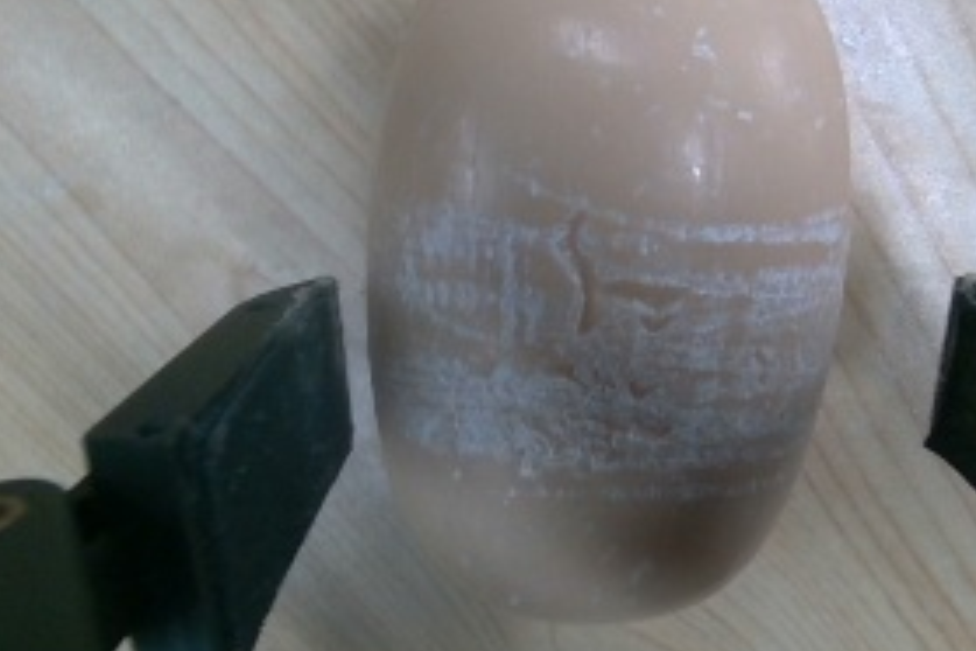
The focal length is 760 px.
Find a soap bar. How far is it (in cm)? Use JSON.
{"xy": [610, 204], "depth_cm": 6.9}
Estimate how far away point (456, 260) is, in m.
0.07
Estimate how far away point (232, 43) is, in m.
0.10
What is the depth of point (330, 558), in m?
0.12
